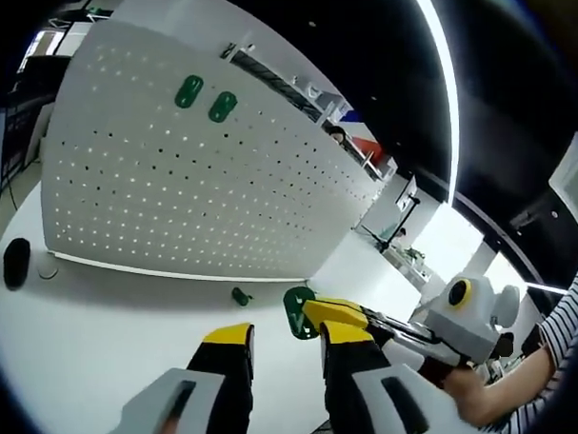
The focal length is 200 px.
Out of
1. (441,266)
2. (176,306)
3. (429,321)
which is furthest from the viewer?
(441,266)

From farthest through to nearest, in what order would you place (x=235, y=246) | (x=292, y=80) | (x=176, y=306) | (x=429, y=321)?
1. (x=292, y=80)
2. (x=235, y=246)
3. (x=176, y=306)
4. (x=429, y=321)

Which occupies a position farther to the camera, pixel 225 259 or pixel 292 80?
pixel 292 80

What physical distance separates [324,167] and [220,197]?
20.6 centimetres

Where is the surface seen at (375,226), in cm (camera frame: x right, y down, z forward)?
(228.3, 21.6, 496.8)

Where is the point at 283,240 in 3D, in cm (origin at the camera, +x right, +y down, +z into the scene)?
(-1.3, 5.2, 45.1)

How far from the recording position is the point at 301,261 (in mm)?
545

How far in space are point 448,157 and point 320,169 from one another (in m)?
4.161

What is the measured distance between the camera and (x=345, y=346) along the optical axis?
0.227 ft

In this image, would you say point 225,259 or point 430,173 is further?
point 430,173

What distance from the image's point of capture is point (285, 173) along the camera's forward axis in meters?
0.347

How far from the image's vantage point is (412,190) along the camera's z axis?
195.9cm

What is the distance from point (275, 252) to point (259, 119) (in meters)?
0.299

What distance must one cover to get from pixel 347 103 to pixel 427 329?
3.389 metres

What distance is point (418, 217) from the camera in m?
4.758

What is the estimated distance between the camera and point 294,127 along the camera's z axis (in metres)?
0.301

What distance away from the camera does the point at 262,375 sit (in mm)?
261

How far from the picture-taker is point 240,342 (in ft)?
0.269

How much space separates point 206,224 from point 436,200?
6.103m

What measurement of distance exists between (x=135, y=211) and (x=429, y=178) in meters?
5.633

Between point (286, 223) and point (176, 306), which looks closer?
point (176, 306)

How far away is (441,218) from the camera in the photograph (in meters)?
4.346

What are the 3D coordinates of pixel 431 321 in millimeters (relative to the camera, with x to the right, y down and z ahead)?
(137, 96, 136)
